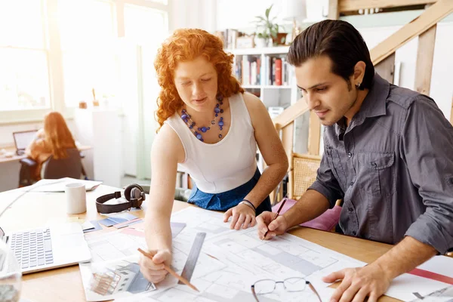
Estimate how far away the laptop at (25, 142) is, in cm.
384.4
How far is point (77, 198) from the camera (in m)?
1.448
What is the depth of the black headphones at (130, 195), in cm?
150.6
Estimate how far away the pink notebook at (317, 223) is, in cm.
149.2
